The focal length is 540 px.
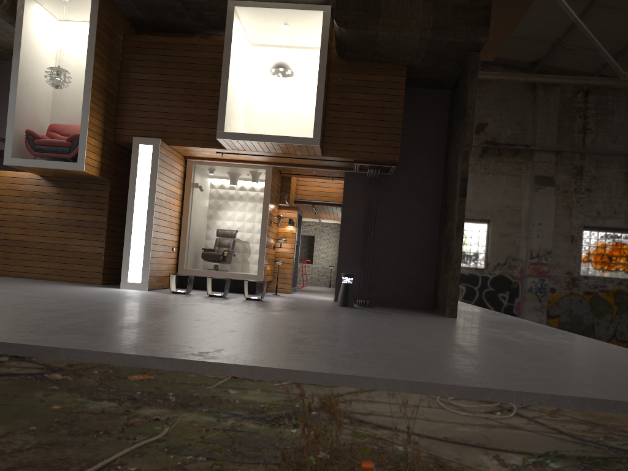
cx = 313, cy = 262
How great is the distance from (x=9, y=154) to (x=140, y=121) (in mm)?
2581

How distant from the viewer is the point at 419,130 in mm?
12530

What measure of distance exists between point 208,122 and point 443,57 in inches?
194

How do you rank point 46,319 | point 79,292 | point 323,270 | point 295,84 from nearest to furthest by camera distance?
point 46,319 → point 79,292 → point 295,84 → point 323,270

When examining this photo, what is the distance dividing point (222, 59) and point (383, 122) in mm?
3632

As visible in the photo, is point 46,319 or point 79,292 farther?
point 79,292

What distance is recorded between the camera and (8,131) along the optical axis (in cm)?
1046

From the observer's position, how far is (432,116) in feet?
41.1

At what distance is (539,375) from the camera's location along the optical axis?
465cm

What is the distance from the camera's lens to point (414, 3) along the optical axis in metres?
9.75

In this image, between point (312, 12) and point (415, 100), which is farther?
point (415, 100)

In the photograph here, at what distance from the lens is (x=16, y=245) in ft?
38.1

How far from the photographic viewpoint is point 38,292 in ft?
28.2

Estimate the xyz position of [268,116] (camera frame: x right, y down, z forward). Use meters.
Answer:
(-1.01, -3.25, 12.12)

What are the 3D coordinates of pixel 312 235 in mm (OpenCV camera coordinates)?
(-62, -1117, 22097)

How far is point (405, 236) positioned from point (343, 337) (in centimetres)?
684

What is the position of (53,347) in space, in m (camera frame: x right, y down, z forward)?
(-1.96, 0.64, 4.09)

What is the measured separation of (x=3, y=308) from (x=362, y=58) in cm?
814

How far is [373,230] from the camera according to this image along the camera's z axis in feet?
38.7

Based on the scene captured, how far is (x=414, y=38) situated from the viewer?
992 cm

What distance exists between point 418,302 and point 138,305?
676 centimetres

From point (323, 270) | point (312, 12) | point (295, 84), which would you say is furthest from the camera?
point (323, 270)

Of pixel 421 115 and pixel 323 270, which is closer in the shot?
pixel 421 115
